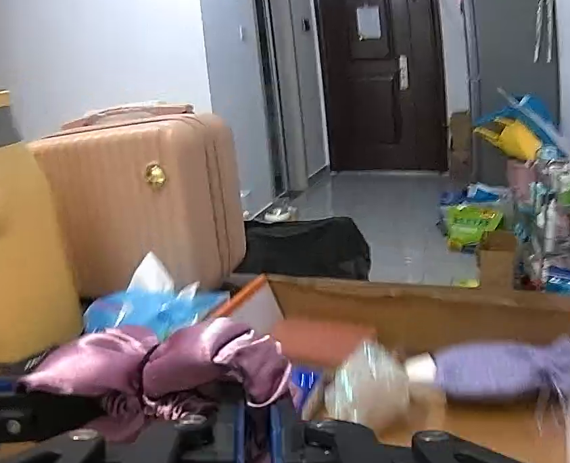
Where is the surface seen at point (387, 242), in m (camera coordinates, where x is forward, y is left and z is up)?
(2.959, -0.608, -0.063)

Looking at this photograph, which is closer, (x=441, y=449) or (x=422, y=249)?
(x=441, y=449)

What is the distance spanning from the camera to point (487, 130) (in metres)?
2.623

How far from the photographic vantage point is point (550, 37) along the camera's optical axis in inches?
95.82

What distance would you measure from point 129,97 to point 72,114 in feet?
1.612

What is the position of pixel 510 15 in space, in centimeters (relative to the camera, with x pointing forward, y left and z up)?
(248.5, -129.4, 126.0)

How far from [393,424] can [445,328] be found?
0.379 ft

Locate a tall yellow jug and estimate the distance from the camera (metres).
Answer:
[5, 239], 0.476 metres

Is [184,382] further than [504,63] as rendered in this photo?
No

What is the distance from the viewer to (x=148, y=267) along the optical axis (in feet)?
1.668

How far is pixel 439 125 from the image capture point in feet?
14.510

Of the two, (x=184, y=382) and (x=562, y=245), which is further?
(x=562, y=245)

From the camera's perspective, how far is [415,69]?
14.247 ft

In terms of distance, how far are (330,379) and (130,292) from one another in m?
0.233

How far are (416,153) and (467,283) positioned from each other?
2498 mm

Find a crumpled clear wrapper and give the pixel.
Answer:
(366,388)

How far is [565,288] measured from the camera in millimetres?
1618

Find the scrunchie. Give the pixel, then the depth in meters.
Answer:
(180, 368), 0.140 meters

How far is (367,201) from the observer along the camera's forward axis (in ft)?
12.642

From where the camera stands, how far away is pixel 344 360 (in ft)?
1.389
